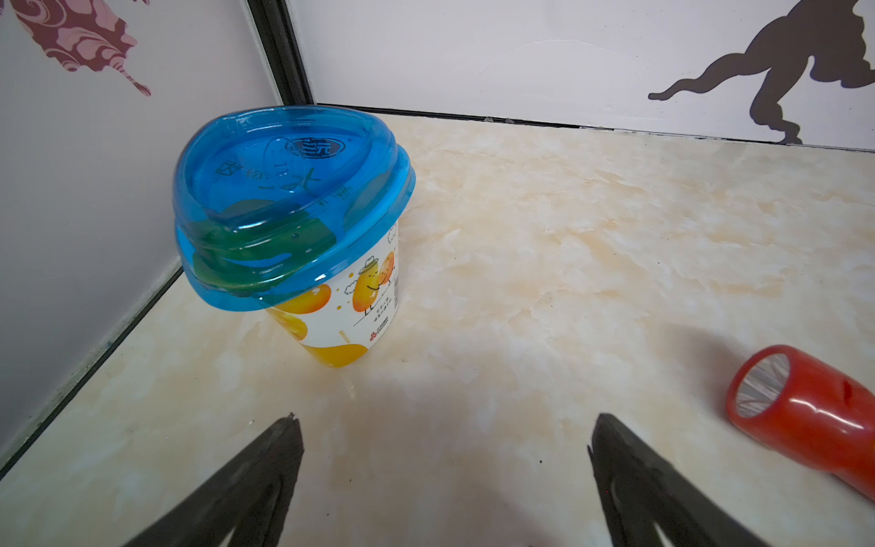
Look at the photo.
If the red flashlight at (794, 403) were turned to face toward the blue-lidded jar at (293, 183), which way would it face in the image, right or left?
left

If this photo were rotated 180 degrees, would the blue-lidded jar at (293, 183) end up right of centre?
yes

If a perception system reported the red flashlight at (794, 403)'s side relative to the gripper in the camera view without error, which side would it report, left or right?
right

